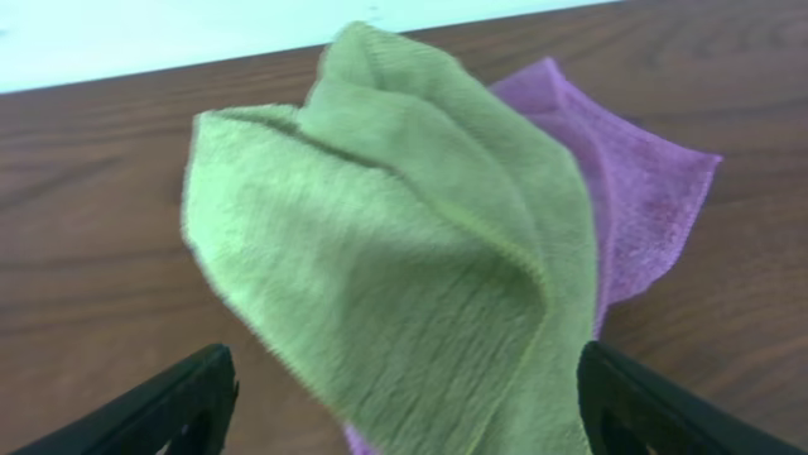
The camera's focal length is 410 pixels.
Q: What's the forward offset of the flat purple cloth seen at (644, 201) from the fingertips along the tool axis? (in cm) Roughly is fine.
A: Close to 11 cm.
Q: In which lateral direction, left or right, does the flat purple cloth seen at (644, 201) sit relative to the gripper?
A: Right, that's it.
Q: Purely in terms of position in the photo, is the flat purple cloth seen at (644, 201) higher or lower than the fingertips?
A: In the photo, the flat purple cloth seen at (644, 201) appears higher than the fingertips.
